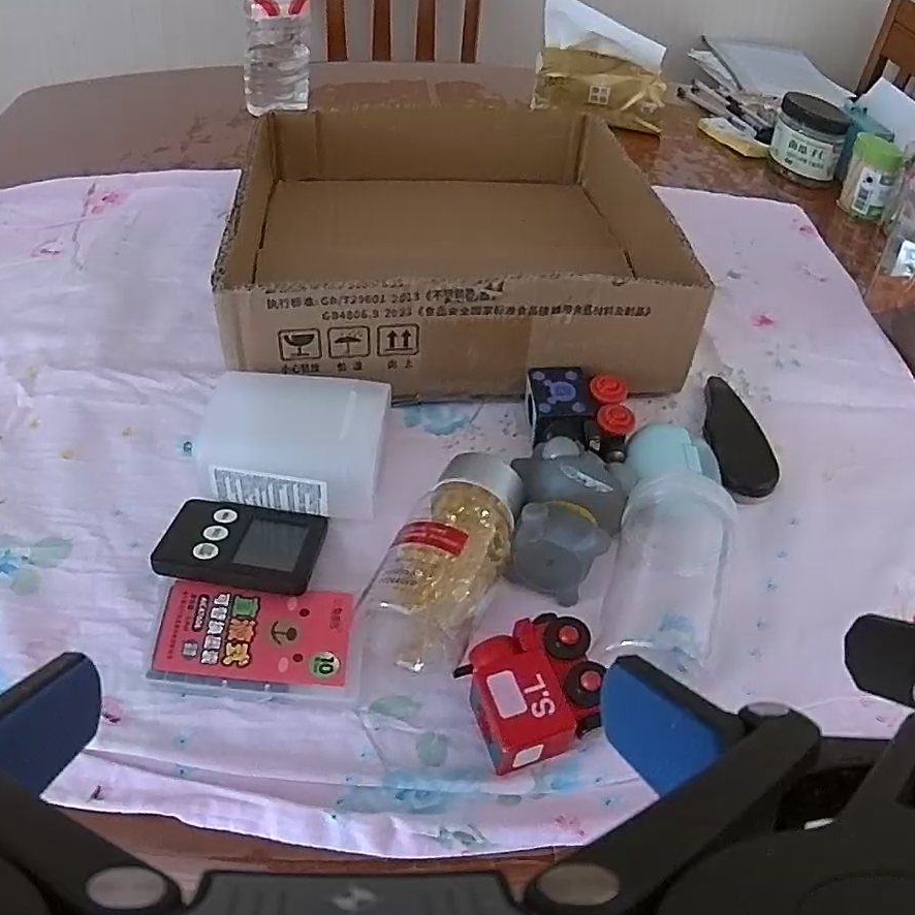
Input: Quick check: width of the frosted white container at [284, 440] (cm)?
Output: 8.1 centimeters
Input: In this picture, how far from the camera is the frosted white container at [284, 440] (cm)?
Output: 33.7 centimeters
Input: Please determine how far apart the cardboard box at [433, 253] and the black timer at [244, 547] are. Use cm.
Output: 25.2 centimeters
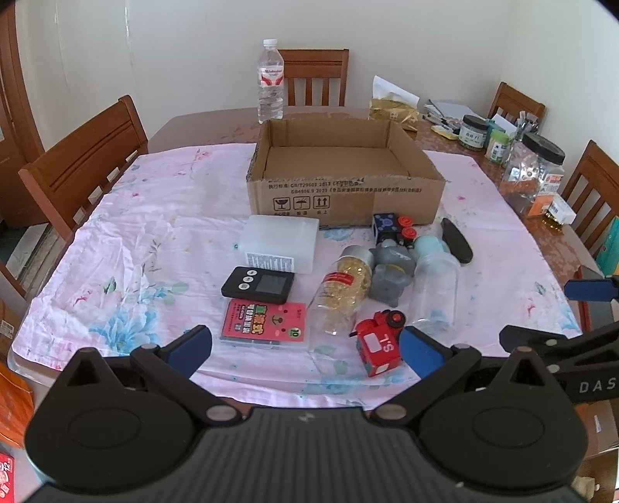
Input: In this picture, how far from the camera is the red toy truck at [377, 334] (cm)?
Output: 24.3 centimeters
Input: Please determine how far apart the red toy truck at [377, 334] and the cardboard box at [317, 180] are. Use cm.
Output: 18.3 centimeters
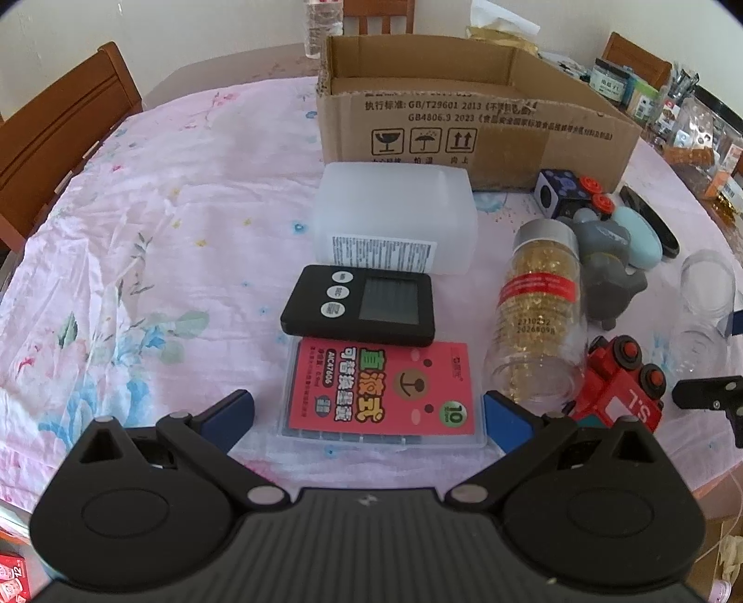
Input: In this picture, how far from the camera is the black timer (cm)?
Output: 16.2 centimeters
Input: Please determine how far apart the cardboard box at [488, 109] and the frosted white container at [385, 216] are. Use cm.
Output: 10.4 centimeters
